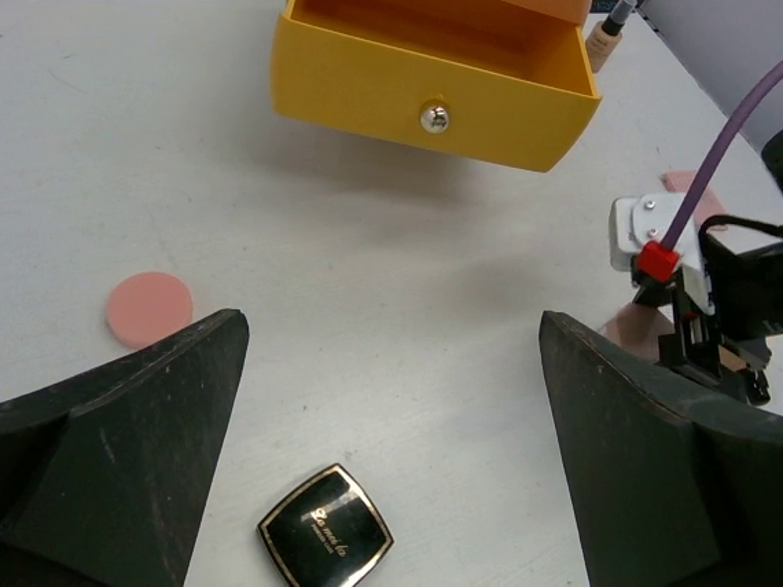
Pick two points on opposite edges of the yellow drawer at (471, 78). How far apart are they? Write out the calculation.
Physical span ≈ 21.9 cm
Edges: (280, 23), (593, 113)
Span in the image = sqrt((593 - 280)^2 + (113 - 23)^2) = 326 px
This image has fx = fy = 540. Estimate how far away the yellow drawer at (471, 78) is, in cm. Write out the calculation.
Depth = focal length * physical span / span in the image = 540 * 21.9 / 326 = 36.3 cm
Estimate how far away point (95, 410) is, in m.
0.082
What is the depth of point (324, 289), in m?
0.434
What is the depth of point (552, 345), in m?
0.136
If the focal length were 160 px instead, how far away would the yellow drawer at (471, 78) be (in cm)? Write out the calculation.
Depth = focal length * physical span / span in the image = 160 * 21.9 / 326 = 10.7 cm
